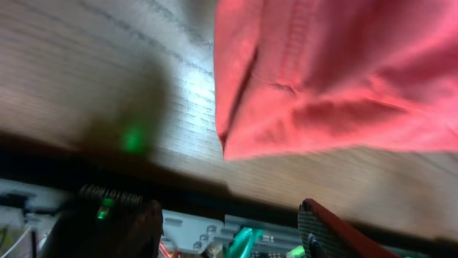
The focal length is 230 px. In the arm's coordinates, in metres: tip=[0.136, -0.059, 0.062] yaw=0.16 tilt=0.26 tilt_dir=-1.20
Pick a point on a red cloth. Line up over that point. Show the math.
Red cloth: pixel (336, 68)
Where the gripper would land: (223, 106)
Offset right in the image ≈ 0.067 m
Offset up in the image ≈ 0.027 m
Image right, in the arm's axes = (cos(yaw), sin(yaw)) = (cos(0.16), sin(0.16)) = (0.987, 0.159)
Image up, in the arm's axes = (-sin(yaw), cos(yaw)) = (-0.159, 0.987)
Move = offset right × image right + offset up × image up = 0.067 × (0.987, 0.159) + 0.027 × (-0.159, 0.987) = (0.062, 0.037) m
New position = tip + move = (0.136, -0.059) + (0.062, 0.037) = (0.198, -0.022) m
Length of the move = √(0.062² + 0.037²) = 0.072 m
Already lined up (within 0.02 m)? 0.072 ≥ 0.02, so no
